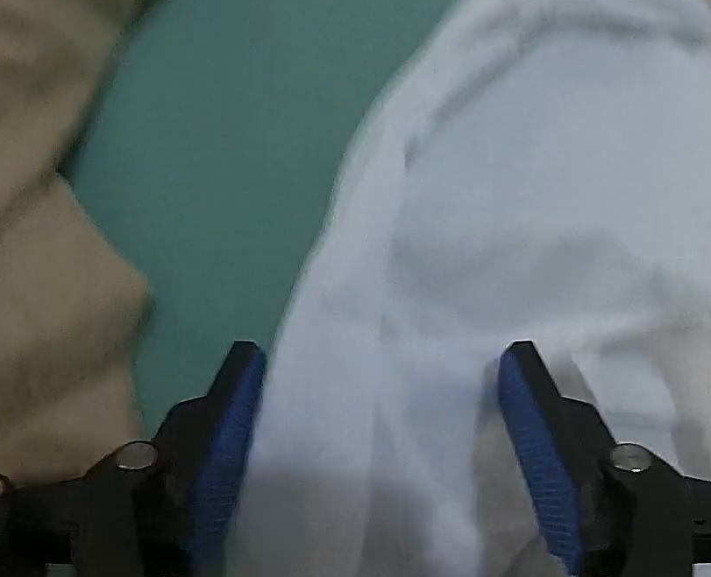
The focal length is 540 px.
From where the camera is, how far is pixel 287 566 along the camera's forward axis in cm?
10.7

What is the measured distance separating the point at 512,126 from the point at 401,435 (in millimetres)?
98

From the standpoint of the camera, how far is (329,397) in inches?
4.65

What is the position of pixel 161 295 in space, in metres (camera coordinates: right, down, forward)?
(-0.050, 0.003, 0.136)

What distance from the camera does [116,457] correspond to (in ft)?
0.261

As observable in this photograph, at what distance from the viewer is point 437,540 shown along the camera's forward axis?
4.45 inches

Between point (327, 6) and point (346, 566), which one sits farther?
point (327, 6)

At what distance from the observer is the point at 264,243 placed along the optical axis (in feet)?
0.470

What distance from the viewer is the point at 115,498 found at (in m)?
0.071

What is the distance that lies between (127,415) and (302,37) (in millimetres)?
135

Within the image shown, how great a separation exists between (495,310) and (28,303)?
0.113 meters

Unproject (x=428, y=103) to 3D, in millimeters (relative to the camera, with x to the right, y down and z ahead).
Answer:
(21, -53, 150)

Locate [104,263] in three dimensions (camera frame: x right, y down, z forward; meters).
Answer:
(-0.062, -0.005, 0.125)

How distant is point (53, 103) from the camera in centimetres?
13.0

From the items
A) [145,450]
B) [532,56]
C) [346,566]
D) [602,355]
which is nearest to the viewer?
[145,450]

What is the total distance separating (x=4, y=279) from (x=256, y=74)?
10.3 cm

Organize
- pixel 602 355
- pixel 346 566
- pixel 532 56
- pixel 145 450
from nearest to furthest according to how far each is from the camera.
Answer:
pixel 145 450 → pixel 346 566 → pixel 602 355 → pixel 532 56

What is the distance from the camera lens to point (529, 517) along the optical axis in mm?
116

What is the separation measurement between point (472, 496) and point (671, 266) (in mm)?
86

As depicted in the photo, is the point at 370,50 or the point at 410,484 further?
the point at 370,50

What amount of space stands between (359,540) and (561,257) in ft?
0.291

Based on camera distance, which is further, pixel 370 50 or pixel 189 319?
pixel 370 50

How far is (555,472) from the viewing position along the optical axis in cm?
8.4
